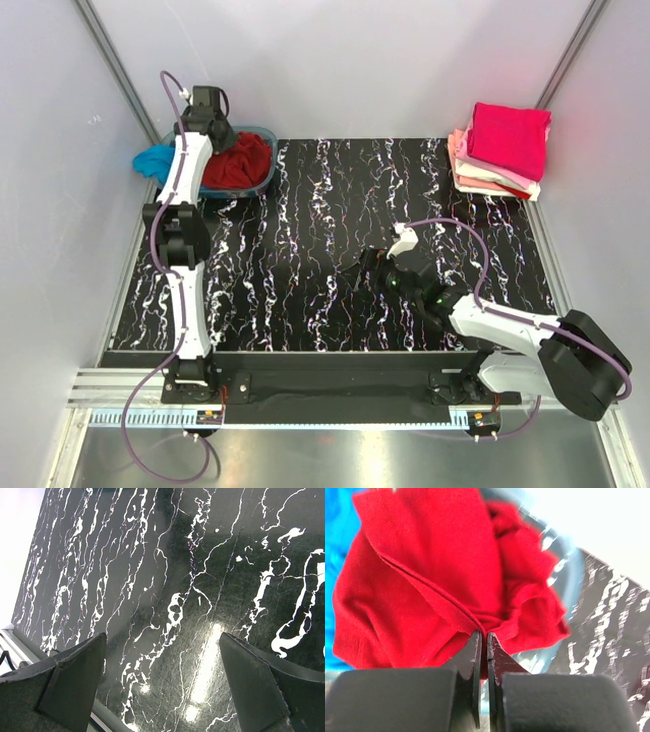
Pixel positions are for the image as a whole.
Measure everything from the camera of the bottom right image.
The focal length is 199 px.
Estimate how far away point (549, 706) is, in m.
0.04
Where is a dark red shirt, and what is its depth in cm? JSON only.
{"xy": [431, 585], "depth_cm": 15.2}
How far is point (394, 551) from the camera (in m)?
0.16
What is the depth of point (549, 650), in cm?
33.6
